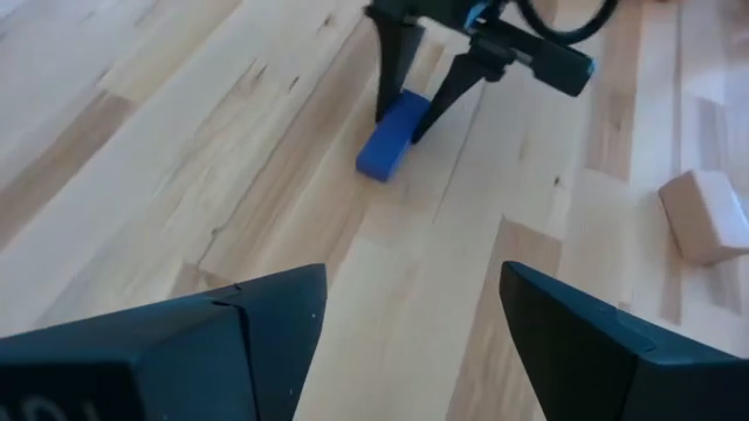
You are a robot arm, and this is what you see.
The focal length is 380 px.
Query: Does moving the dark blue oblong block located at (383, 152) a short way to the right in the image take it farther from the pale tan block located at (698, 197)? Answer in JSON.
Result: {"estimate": "no"}
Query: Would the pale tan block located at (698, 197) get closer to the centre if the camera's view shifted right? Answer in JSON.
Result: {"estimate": "yes"}
